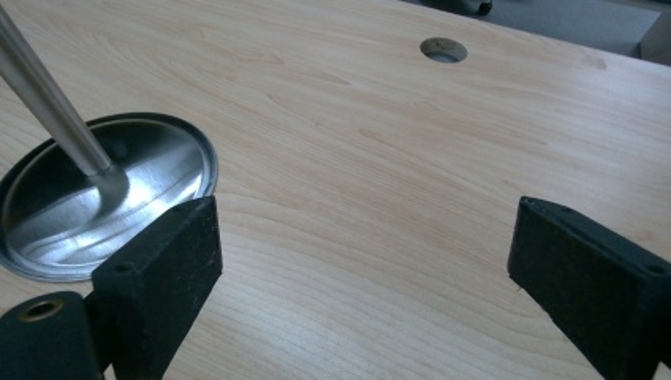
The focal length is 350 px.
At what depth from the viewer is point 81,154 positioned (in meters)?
0.21

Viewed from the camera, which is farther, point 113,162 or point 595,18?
point 595,18

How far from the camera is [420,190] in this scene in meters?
0.25

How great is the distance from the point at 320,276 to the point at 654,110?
34.0cm

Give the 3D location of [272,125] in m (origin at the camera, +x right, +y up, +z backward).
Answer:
(-0.051, 0.053, -0.284)

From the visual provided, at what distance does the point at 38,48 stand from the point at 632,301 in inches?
18.97

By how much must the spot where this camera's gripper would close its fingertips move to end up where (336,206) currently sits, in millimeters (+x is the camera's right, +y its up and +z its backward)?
(-8, -5, -124)

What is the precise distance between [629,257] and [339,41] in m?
0.35

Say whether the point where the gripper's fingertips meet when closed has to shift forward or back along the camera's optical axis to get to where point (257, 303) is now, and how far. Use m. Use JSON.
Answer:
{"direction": "forward", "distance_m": 0.082}

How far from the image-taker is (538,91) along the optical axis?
0.32m

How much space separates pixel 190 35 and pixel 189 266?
0.36m

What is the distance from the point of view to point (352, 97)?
0.31 meters

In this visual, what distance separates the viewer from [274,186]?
24.6 cm

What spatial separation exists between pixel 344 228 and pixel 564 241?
6.15 inches

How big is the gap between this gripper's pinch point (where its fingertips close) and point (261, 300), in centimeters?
11.2

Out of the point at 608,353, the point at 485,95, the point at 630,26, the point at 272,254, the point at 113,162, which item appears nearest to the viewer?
the point at 608,353

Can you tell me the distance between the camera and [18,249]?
20.7 cm

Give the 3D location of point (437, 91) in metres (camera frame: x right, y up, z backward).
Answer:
(0.096, 0.092, -0.320)

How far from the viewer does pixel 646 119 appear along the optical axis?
0.992 ft

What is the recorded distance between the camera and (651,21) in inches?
66.04

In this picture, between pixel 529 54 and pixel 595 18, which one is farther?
pixel 595 18

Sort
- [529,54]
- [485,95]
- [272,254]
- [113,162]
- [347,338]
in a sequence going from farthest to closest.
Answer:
1. [529,54]
2. [485,95]
3. [113,162]
4. [272,254]
5. [347,338]

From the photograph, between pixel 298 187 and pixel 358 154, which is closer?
pixel 298 187

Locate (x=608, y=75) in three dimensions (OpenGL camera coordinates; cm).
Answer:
(27.5, 11.5, -34.2)

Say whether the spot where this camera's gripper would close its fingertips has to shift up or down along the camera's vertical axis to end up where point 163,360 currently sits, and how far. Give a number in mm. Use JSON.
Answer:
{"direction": "down", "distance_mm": 28}

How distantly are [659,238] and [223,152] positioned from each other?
1.017ft

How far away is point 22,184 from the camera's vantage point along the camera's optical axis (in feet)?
0.78
